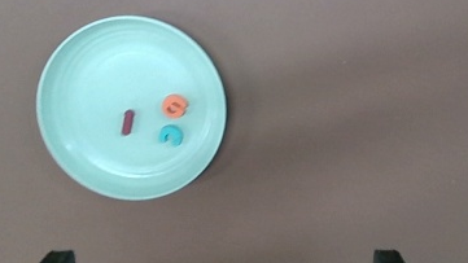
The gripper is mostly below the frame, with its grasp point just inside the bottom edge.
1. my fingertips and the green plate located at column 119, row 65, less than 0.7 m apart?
Yes.
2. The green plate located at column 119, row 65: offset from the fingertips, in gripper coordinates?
0.137 m left / 0.036 m up / 0.375 m forward.
